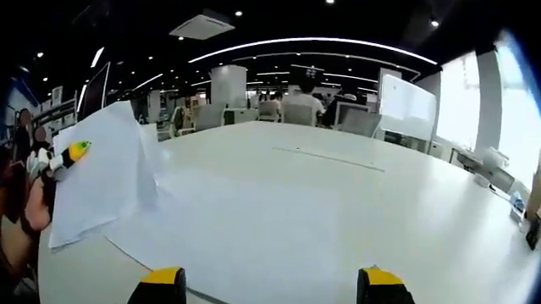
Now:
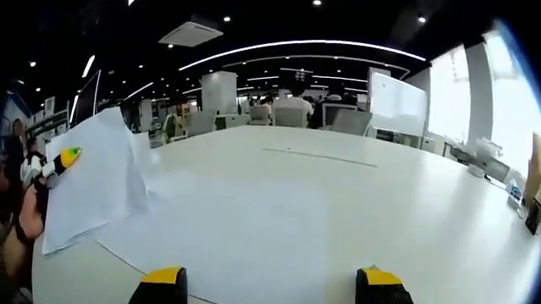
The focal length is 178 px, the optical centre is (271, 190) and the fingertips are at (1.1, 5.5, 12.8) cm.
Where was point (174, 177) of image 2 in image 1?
[184, 174]
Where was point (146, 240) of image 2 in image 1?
[155, 238]
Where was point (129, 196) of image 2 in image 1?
[139, 193]
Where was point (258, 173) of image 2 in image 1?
[268, 173]
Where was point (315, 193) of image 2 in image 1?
[323, 196]
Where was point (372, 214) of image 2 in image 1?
[378, 220]
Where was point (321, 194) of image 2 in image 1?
[329, 197]
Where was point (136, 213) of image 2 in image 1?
[145, 210]
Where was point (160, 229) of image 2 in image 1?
[170, 228]
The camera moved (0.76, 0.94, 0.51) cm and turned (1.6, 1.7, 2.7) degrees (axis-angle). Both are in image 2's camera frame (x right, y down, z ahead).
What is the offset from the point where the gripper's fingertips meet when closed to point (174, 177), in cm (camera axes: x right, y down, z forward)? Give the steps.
In image 1: (184, 174)
Lens distortion: too large to triangulate
Depth ≈ 29.8 cm
Right of the camera ≈ -18.0 cm
Down from the camera ≈ -2.5 cm
From the fingertips = (right, down, depth) - fingertips = (-18.0, -2.5, 29.8) - (1.1, 5.5, 12.8) = (-19.1, -8.0, 17.0) cm
Would the fingertips close on that exact spot? no
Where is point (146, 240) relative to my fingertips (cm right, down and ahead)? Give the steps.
In image 1: (155, 238)
Lens distortion: too large to triangulate
Depth ≈ 14.4 cm
Right of the camera ≈ -12.8 cm
Down from the camera ≈ 5.1 cm
From the fingertips = (right, down, depth) - fingertips = (-12.8, 5.1, 14.4) - (1.1, 5.5, 12.8) = (-13.9, -0.4, 1.6) cm
Would the fingertips close on that exact spot? no
